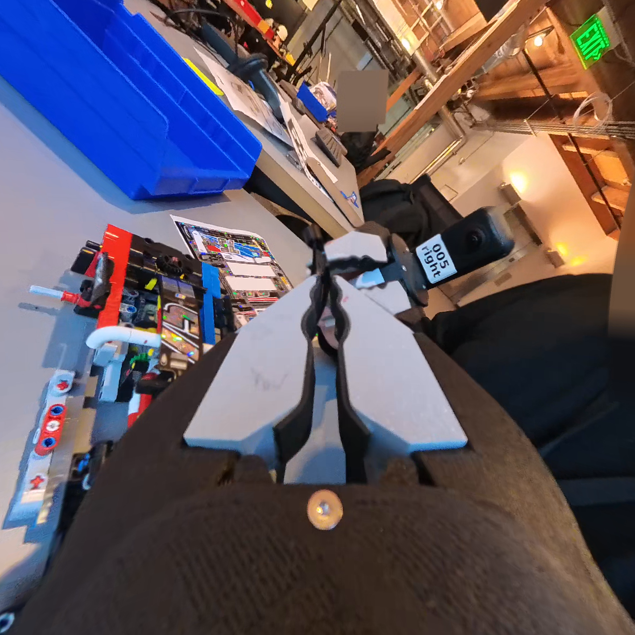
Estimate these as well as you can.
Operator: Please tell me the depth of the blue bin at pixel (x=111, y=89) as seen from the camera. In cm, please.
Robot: 26.6
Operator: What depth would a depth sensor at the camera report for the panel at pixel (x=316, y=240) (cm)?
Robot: 20.6
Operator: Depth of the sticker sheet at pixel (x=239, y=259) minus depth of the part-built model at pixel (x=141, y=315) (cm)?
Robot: 18.1
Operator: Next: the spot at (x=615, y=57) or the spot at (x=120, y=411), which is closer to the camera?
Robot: spot at (x=120, y=411)
